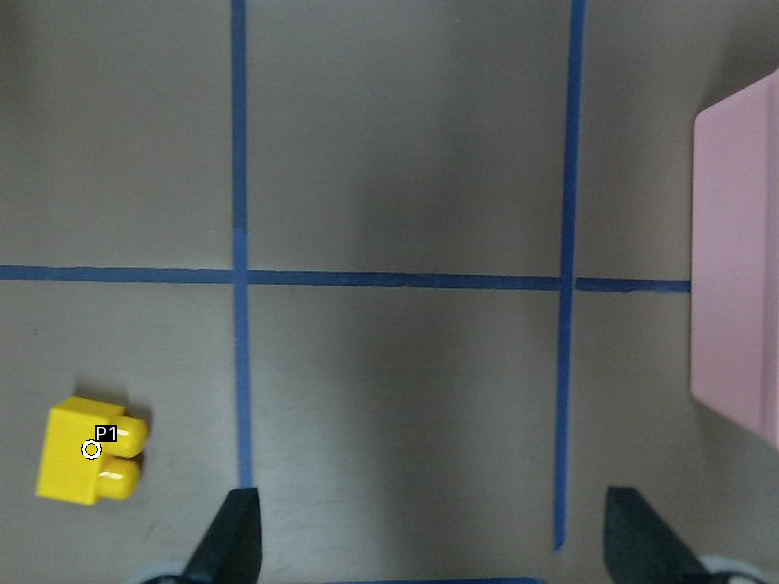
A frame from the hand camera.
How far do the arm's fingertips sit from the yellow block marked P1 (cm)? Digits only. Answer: 31.2
